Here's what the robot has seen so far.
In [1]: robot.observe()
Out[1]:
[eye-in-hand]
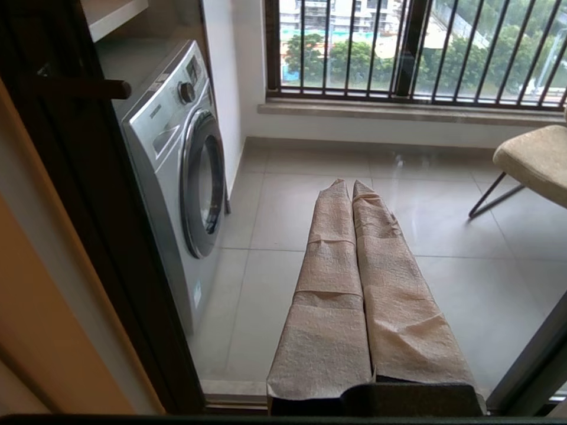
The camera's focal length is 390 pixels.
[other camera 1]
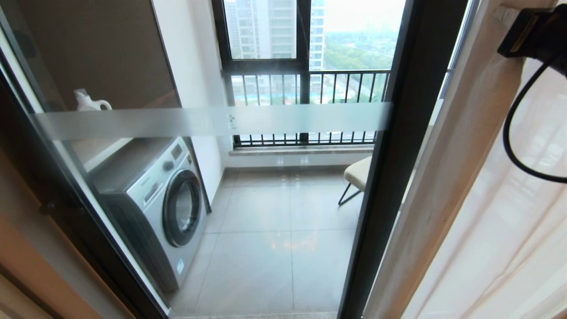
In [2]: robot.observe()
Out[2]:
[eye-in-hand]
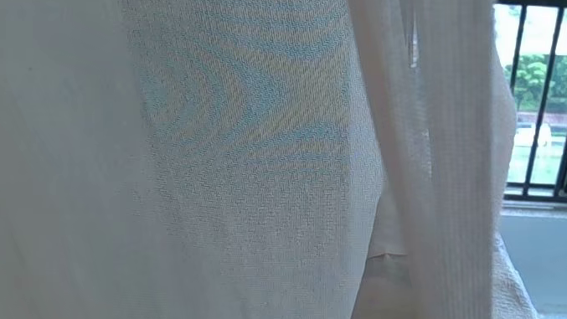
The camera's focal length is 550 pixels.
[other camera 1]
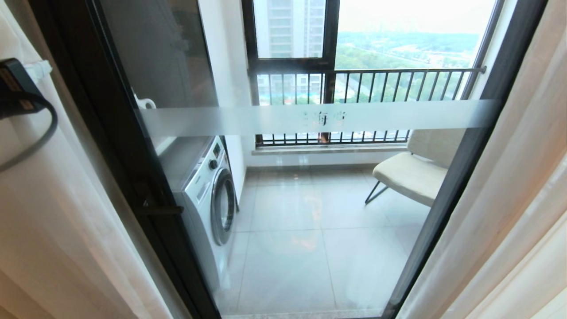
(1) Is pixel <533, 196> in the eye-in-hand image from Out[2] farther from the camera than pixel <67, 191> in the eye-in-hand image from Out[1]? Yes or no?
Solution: Yes.
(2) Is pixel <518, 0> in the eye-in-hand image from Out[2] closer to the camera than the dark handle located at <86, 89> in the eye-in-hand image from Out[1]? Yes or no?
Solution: No.
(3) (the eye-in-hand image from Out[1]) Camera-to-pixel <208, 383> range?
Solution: 119.7 cm.
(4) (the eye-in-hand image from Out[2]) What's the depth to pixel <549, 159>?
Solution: 191.4 cm.
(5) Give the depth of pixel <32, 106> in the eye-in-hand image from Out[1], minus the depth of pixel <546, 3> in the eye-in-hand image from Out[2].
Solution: -118.9 cm.
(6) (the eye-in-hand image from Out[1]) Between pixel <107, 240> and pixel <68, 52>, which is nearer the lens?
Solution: Pixel <68, 52>.
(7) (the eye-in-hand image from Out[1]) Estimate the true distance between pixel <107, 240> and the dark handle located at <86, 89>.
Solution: 30.7 cm.
